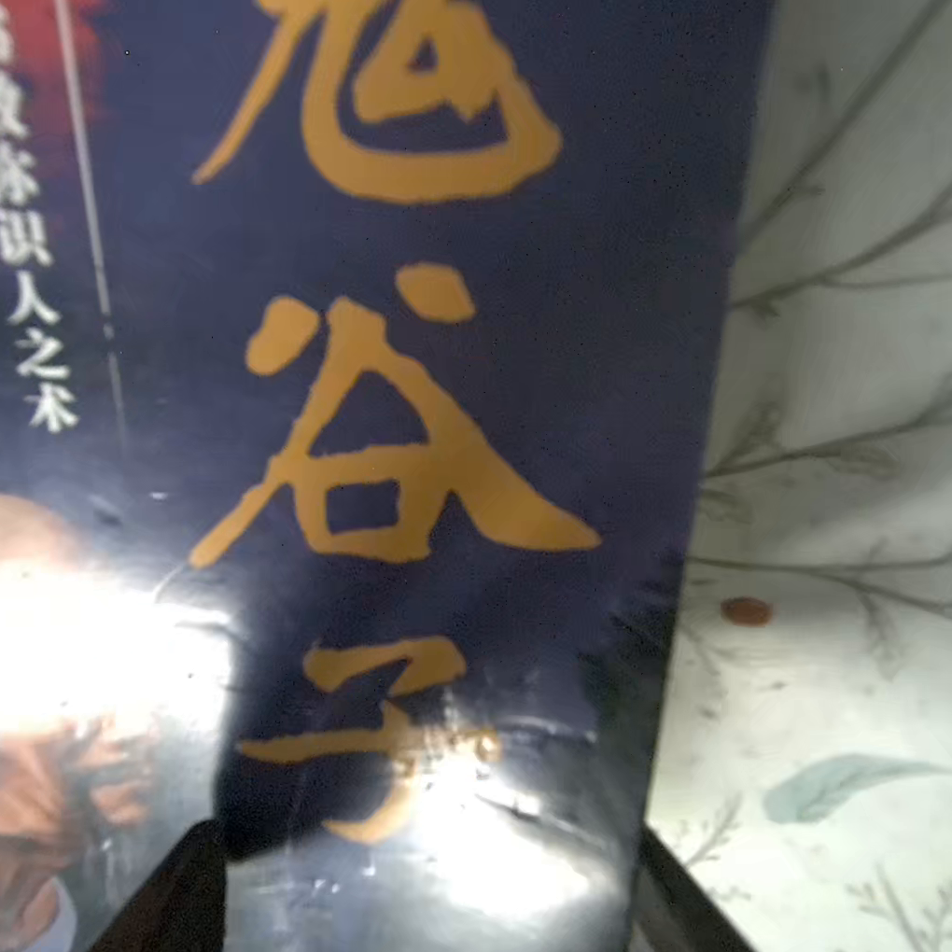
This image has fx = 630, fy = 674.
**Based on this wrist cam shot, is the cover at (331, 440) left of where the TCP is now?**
Yes

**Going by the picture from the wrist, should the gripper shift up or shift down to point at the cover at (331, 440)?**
Head up to aim at the cover at (331, 440).

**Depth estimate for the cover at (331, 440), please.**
It's roughly 7.1 cm from the lens.

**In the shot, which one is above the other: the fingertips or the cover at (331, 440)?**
In the shot, the cover at (331, 440) is above the fingertips.

